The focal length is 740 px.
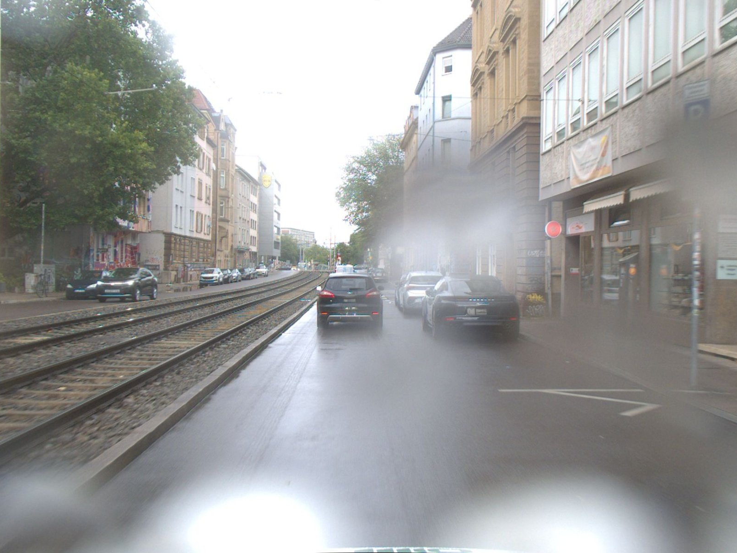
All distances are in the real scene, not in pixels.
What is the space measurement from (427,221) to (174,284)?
2184 centimetres

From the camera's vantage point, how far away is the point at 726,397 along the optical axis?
8.77m

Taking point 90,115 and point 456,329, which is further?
point 90,115

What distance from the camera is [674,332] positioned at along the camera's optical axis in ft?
49.3

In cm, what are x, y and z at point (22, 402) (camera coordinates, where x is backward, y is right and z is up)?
(-861, -399, -138)

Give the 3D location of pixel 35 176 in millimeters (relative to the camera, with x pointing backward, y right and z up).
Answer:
(-45352, -20264, 5784)

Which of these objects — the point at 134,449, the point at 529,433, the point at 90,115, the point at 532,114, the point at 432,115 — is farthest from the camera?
the point at 432,115

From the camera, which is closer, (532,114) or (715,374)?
(715,374)

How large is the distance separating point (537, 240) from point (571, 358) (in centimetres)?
1340

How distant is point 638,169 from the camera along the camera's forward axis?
629 inches

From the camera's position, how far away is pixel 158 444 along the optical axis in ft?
21.6

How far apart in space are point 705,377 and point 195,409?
6.93 m

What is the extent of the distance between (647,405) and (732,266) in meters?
6.03

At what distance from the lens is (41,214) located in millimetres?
44865

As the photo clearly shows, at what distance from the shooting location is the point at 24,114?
49871 mm

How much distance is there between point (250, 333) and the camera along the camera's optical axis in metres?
18.1

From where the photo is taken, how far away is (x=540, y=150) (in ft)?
85.0

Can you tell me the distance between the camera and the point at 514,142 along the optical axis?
27.9 metres

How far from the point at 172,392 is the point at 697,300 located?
10.8 meters

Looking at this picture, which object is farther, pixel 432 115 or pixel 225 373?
pixel 432 115

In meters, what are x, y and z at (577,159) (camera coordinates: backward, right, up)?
(-19.42, 5.47, 2.93)

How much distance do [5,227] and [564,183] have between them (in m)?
37.7

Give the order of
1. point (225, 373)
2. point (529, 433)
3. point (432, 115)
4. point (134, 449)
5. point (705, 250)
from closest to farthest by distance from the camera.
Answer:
1. point (134, 449)
2. point (529, 433)
3. point (225, 373)
4. point (705, 250)
5. point (432, 115)
